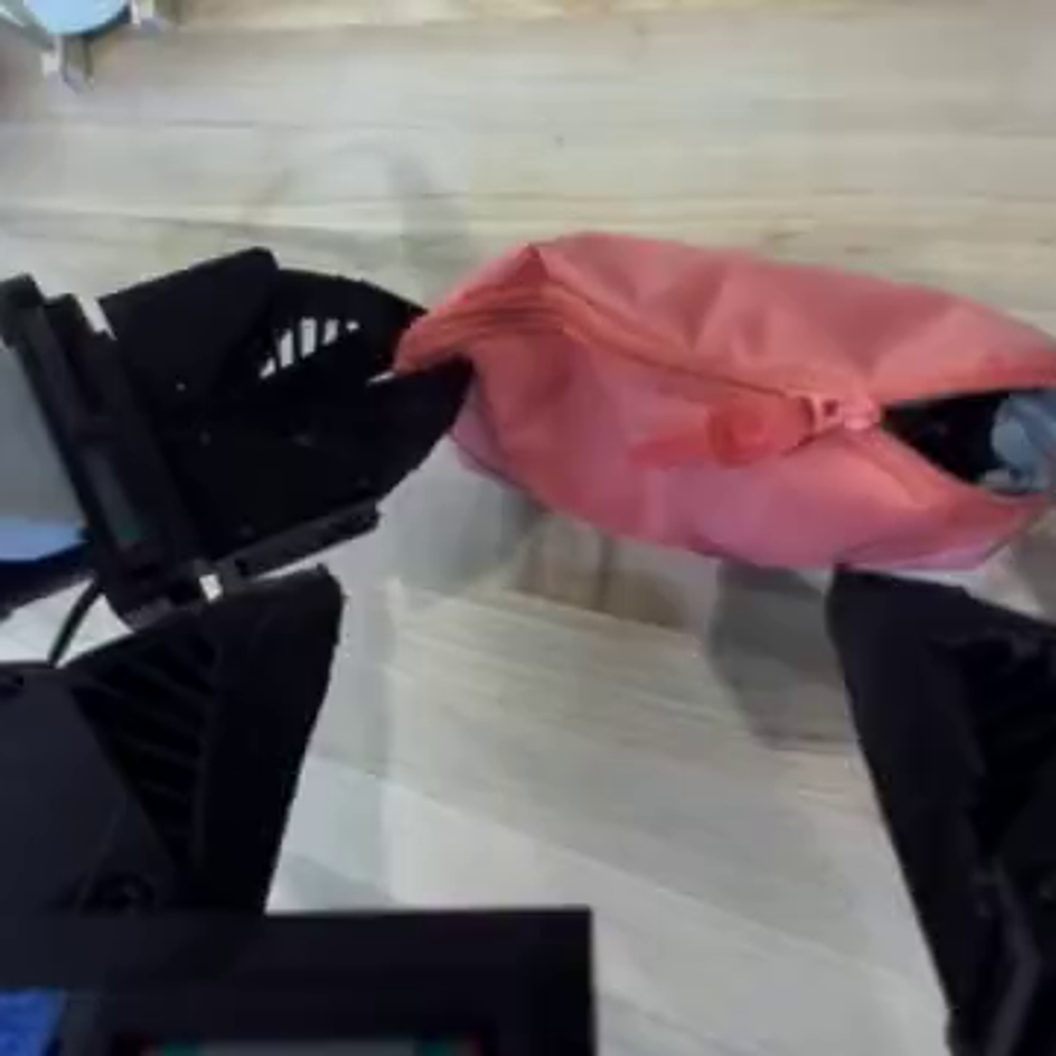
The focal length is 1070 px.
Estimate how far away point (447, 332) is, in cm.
33.6
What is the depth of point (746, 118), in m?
0.387
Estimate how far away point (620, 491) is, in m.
0.341
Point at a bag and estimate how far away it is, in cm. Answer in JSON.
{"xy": [770, 412], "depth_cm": 28.9}
